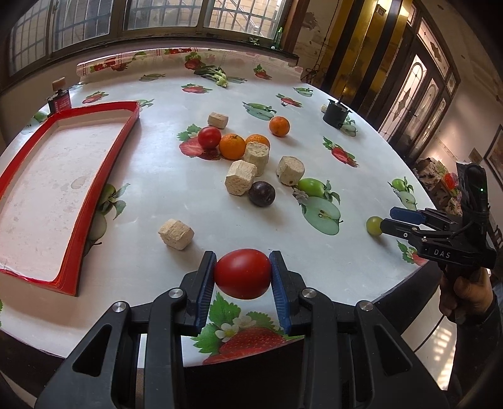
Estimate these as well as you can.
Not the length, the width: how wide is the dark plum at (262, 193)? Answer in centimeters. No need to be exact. The width of the dark plum at (262, 193) is 3 cm.
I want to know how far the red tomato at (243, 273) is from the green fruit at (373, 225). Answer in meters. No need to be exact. The Euclidean distance from the red tomato at (243, 273) to the green fruit at (373, 225) measures 0.20 m.
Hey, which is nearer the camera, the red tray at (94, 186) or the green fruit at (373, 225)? Between the red tray at (94, 186) and the green fruit at (373, 225), the one closer to the camera is the red tray.
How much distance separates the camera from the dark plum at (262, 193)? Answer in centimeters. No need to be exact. In this image, the depth of the dark plum at (262, 193) is roughly 19 cm.
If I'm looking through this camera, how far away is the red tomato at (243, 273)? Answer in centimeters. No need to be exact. The distance between the lens and the red tomato at (243, 273) is 10 cm.
